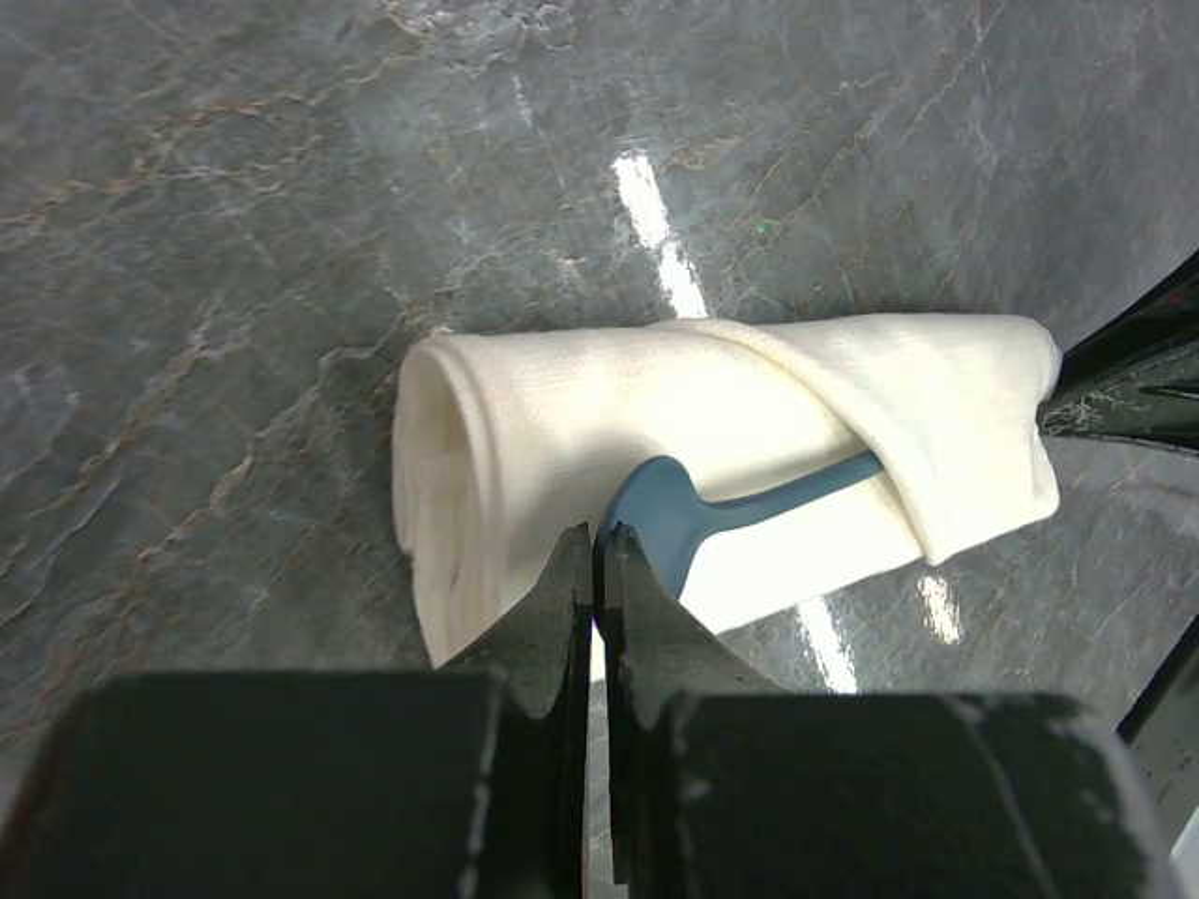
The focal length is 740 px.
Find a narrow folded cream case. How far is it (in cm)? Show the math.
Location: (750, 412)
Endpoints: (720, 321), (738, 624)
Span in the image = √((738 − 720)² + (624 − 321)²) = 304 px
Actual span ≈ 8.4 cm
Depth = focal length × actual span / span in the image = 740 × 8.4 / 304 = 20.4 cm
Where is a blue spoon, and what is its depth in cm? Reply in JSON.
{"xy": [656, 515], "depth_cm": 15.9}
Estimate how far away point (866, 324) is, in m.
0.227
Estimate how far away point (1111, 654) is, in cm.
39.2
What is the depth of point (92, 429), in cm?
14.1
